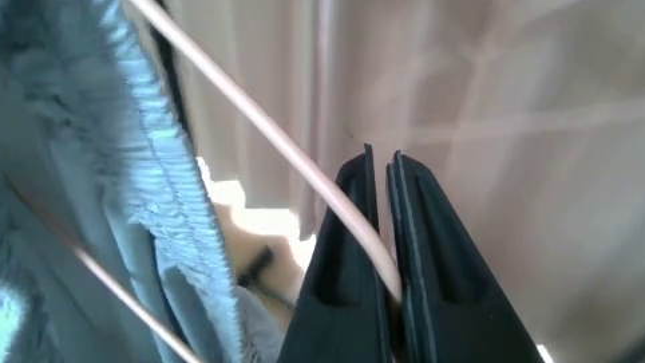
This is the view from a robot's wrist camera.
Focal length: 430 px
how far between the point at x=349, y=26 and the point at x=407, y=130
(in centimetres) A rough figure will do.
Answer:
approx. 23 cm
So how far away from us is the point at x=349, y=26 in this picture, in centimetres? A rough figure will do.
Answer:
approx. 74 cm
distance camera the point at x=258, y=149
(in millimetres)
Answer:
approx. 1085 mm
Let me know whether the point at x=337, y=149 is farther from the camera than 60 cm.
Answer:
yep
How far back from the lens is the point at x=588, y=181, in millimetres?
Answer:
approx. 747 mm
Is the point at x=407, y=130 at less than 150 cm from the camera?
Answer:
yep
